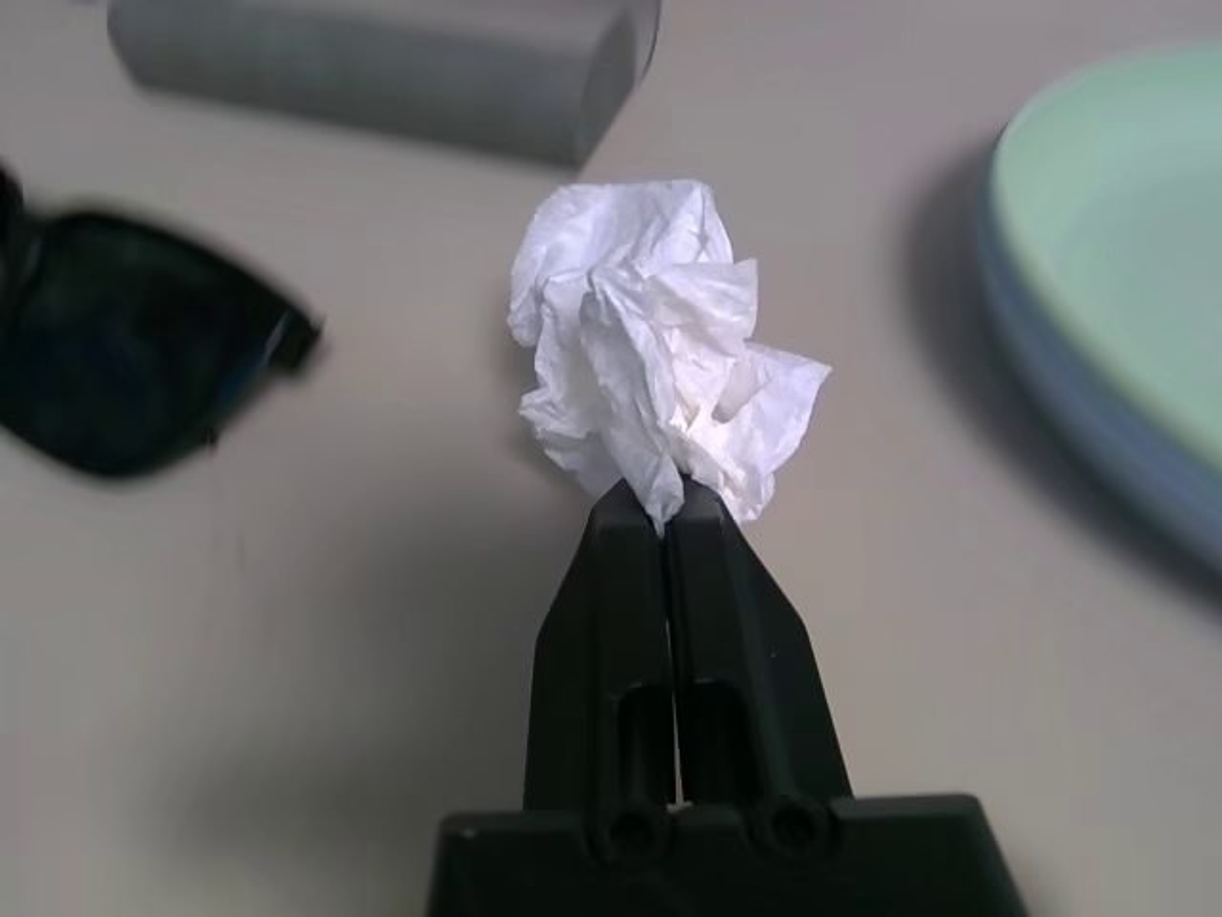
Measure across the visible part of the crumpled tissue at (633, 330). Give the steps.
True span: about 6.5 cm
Edge pixels: (548, 201), (757, 517)
Span in pixels = sqrt((757 - 548)^2 + (517 - 201)^2) = 379 px
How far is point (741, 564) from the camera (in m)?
0.10
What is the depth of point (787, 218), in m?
0.21
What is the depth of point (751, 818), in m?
0.06
